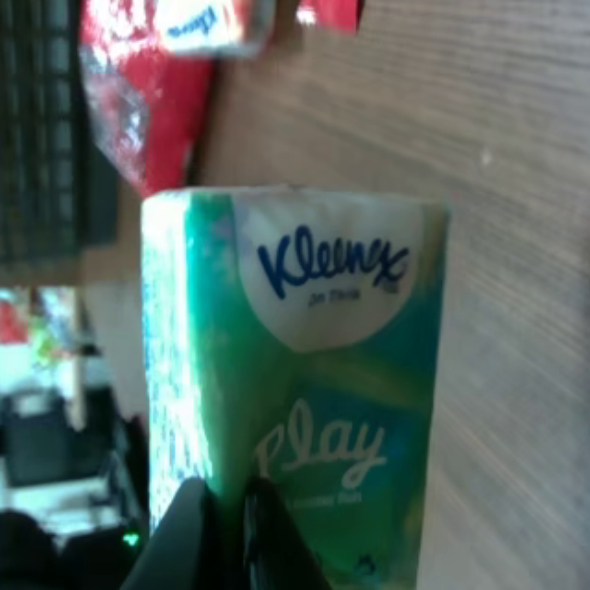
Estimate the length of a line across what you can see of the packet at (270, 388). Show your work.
Real size ≈ 4.8 cm
Endpoints: (149, 380), (432, 400)
Size in the image = √((432 − 149)² + (400 − 380)²) = 284 px
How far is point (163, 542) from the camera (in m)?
0.070
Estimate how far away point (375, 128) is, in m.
0.185
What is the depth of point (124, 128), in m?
0.324
